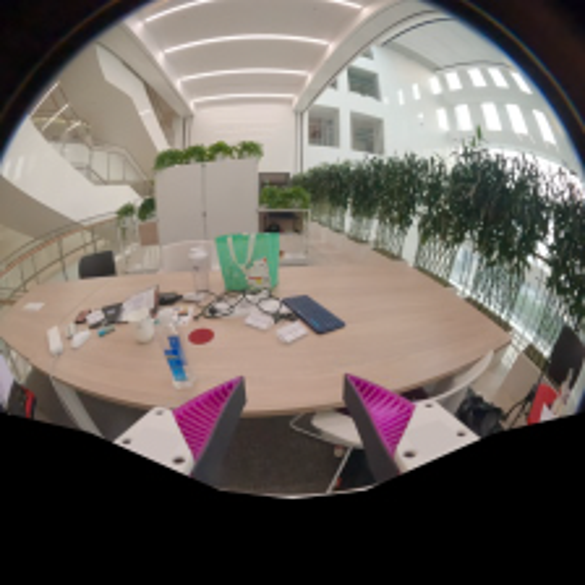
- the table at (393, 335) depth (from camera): 71.1 cm.
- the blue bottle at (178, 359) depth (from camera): 44.4 cm.
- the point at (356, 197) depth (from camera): 361.6 cm.
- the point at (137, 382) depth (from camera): 46.0 cm.
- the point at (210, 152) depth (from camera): 264.1 cm.
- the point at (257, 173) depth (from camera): 285.9 cm.
